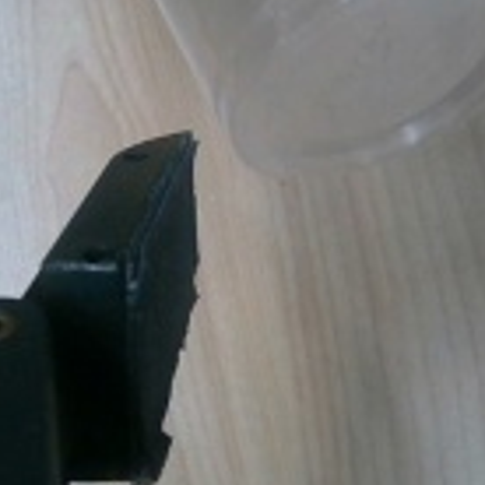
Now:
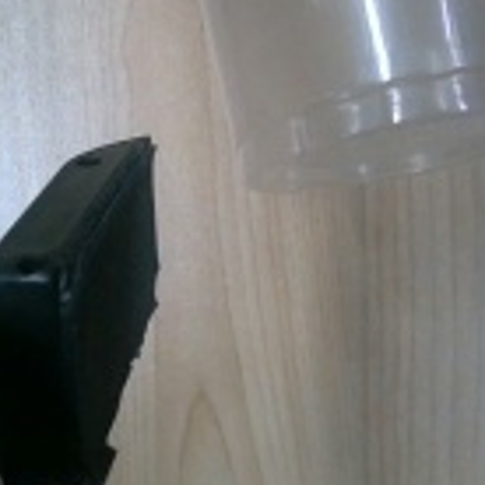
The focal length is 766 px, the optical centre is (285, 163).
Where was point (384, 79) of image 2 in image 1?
moved
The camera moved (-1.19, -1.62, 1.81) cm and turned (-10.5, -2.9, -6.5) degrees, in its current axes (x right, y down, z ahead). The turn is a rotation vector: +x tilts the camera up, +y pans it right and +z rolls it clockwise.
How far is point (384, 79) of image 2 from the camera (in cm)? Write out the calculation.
Same point in image 1: it moved, so can't triangulate
Estimated depth ≈ 11.5 cm
